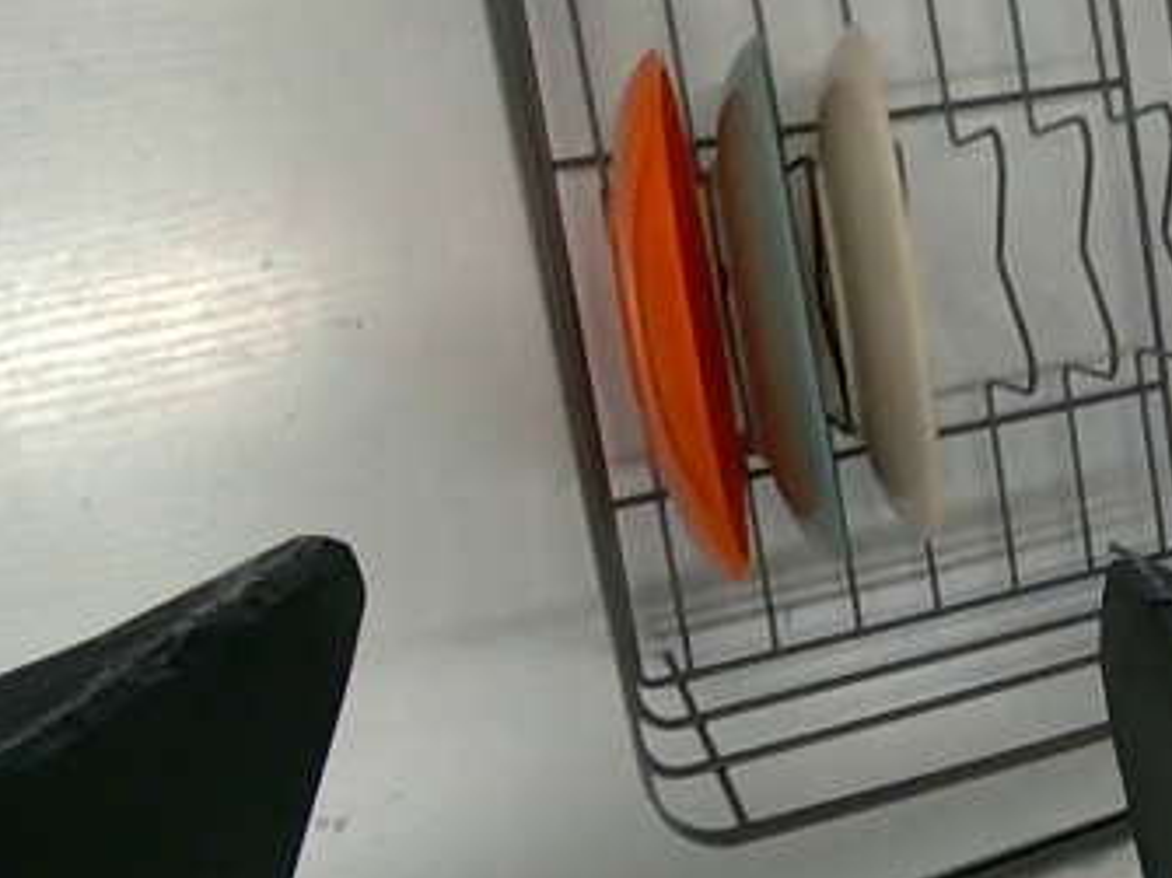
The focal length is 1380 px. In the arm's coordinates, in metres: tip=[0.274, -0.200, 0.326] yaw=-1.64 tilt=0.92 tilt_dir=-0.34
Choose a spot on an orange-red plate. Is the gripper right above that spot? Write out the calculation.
Orange-red plate: at (662, 264)
Spot straight below the gripper: (441, 466)
Error right in the picture ≈ 0.037 m
Error up in the picture ≈ 0.053 m
Picture right, in the arm's axes = (cos(yaw), sin(yaw)) = (cos(-1.64), sin(-1.64)) = (-0.069, -0.998)
Picture up, in the arm's axes = (-sin(yaw), cos(yaw)) = (0.998, -0.069)
Move = error right * picture right + error up * picture up = 0.037 * (-0.069, -0.998) + 0.053 * (0.998, -0.069) = (0.050, -0.041) m
Target = tip + move = (0.274, -0.200) + (0.050, -0.041) = (0.324, -0.241) m
Distance to move = sqrt(0.050^2 + (-0.041)^2) = 0.065 m
Lined up (within 0.02 m)? 0.065 >= 0.02, so no
